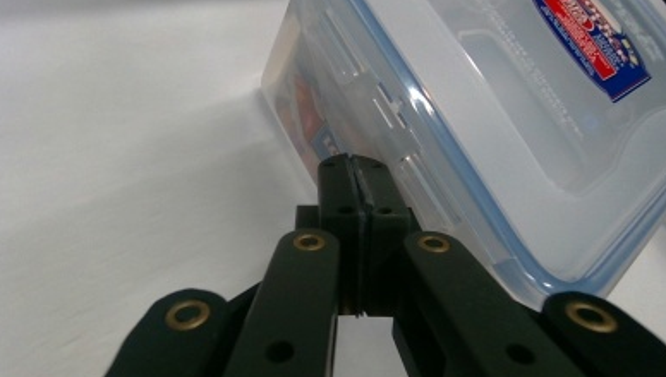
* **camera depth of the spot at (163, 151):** 131 millimetres
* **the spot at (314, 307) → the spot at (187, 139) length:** 99 millimetres
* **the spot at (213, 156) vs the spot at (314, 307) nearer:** the spot at (314, 307)
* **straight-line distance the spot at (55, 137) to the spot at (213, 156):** 50 millimetres
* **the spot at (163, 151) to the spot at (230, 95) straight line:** 37 millimetres
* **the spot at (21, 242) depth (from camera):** 104 millimetres
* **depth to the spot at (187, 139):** 137 millimetres
